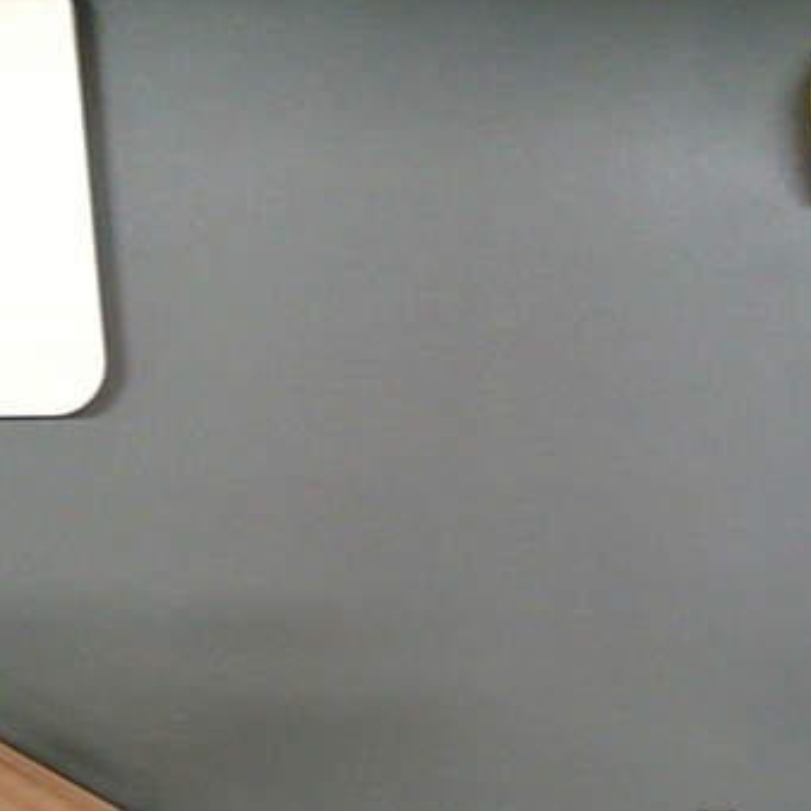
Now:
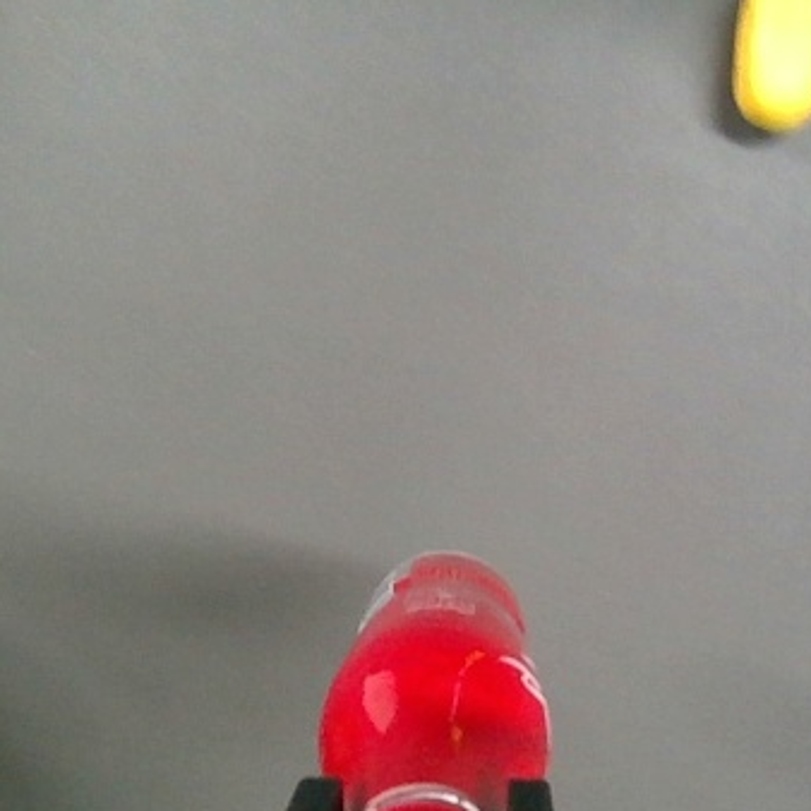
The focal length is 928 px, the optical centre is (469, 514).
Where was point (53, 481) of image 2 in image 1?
[271, 672]
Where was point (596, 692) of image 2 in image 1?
out of view
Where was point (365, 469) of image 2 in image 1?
[556, 593]
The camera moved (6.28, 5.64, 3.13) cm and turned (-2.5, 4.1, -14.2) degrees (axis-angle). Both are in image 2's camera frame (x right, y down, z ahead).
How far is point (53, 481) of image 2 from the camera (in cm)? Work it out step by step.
Match in image 1: (271, 672)
Lens distortion: small
Corrected for the turn = (271, 672) rotated by (2.5, -4.1, 14.2) degrees = (174, 571)
Disparity in x = 174 - 53 = 121 px
Pixels from centre = 174 - 469 = -295 px
Depth = (focal length * move right - pixels from centre * move ahead) / disparity = (928 * 6.28 - (-295) * 3.13) / 121 = (5827.84 - (-923.35)) / 121 = 6751.19 / 121 = 55.8 cm
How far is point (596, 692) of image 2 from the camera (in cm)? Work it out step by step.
Match in image 1: out of view, so can't triangulate
Depth: about 56.2 cm
